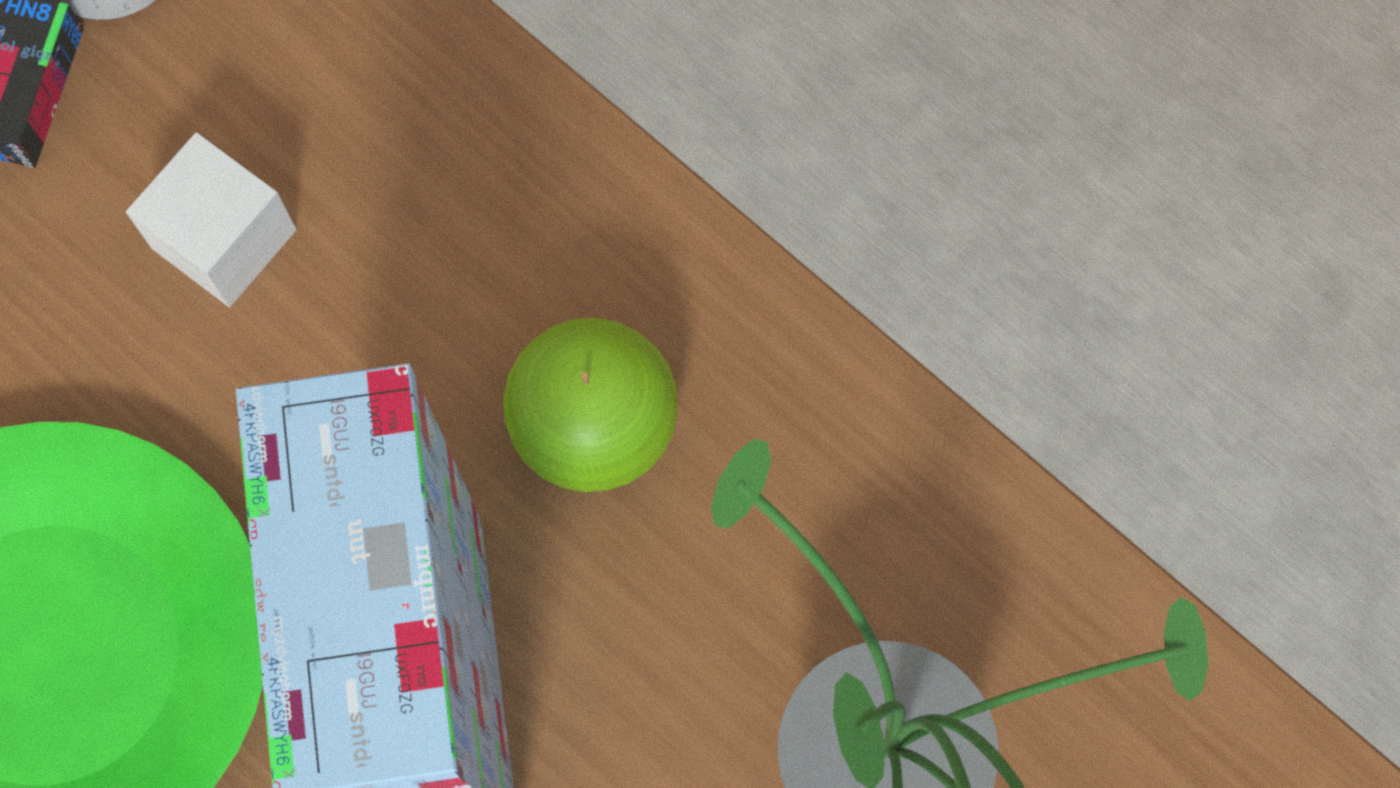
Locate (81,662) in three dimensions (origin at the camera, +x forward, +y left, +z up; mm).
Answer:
(1023, 277, -120)

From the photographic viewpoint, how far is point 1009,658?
1.023 m

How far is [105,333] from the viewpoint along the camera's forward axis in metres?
1.071

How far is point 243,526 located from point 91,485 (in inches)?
2.78

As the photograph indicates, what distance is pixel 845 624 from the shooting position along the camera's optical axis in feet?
3.372

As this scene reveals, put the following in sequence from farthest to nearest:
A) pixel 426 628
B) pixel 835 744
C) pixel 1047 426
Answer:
pixel 1047 426
pixel 835 744
pixel 426 628

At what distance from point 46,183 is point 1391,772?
26.66 inches

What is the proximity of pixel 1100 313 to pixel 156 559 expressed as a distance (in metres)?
1.003

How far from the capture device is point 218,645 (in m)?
1.017

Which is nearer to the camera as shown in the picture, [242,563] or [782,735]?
[782,735]

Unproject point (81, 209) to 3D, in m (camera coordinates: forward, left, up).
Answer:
(1.089, 0.294, 0.088)

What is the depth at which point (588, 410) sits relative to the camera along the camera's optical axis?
98.5 cm

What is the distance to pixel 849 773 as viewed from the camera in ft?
3.047

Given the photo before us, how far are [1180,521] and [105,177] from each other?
3.241 feet

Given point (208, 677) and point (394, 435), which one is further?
point (208, 677)

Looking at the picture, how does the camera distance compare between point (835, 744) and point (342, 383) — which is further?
point (835, 744)

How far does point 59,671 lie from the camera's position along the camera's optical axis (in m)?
1.022

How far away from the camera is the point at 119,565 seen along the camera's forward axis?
1.036 m

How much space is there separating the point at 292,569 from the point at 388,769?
7.8cm

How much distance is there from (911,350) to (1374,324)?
0.373 m

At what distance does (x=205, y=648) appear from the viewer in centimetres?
101.9

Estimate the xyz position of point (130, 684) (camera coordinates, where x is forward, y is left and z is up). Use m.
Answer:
(1.020, 0.254, -0.130)

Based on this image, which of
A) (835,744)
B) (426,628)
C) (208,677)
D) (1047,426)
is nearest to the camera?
(426,628)
